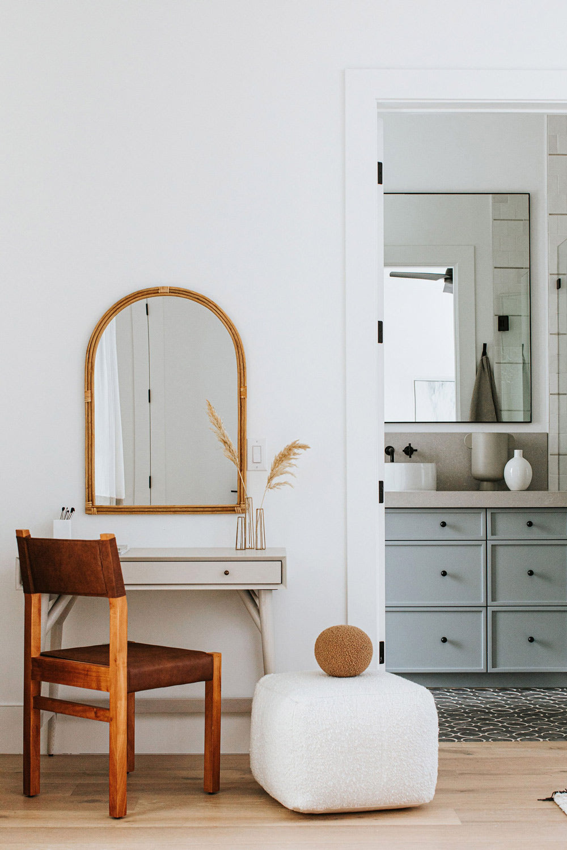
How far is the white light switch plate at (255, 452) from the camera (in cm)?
268.0
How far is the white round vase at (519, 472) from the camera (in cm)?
377.5
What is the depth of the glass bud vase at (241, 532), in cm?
264.6
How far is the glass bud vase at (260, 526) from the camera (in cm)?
261.3
